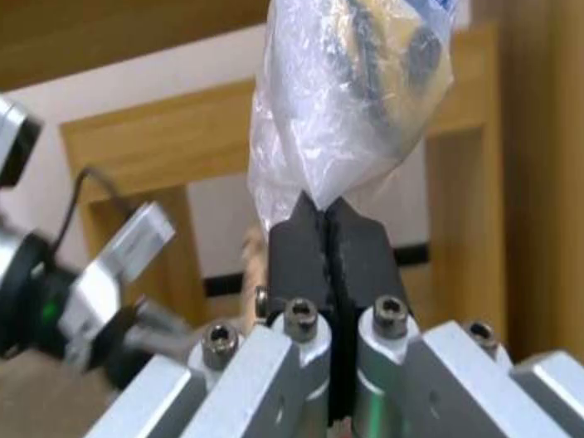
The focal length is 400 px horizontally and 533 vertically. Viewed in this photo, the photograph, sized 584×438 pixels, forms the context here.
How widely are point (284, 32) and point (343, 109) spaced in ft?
0.090

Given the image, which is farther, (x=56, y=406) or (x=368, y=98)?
(x=56, y=406)

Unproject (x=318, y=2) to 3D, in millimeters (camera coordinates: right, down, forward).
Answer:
(8, -53, 130)

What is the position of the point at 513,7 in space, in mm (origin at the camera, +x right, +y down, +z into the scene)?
(339, -243, 615)

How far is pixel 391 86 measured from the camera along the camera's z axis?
13.1cm

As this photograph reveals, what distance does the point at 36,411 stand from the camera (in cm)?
93.2

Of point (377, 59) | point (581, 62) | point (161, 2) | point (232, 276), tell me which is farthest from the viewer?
point (232, 276)

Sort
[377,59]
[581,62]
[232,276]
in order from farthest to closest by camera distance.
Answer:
[232,276] → [581,62] → [377,59]

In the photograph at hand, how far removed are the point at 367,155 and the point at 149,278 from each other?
2.183ft

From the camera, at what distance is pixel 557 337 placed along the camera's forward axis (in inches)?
22.96

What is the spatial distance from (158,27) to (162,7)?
3.1 centimetres

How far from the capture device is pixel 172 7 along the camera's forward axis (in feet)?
2.538

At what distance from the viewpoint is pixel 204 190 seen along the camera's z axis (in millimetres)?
1172

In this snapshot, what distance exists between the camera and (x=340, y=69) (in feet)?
0.424

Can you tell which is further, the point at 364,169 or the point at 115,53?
the point at 115,53

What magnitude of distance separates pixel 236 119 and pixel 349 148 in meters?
0.396

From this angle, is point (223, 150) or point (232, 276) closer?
point (223, 150)

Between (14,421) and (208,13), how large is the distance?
32.55 inches

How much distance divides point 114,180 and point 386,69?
49.2cm

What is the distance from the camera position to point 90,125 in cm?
52.7

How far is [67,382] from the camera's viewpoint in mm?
1010

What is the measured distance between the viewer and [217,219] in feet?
3.907

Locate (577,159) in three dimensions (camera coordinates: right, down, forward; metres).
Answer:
(0.345, -0.054, 0.489)
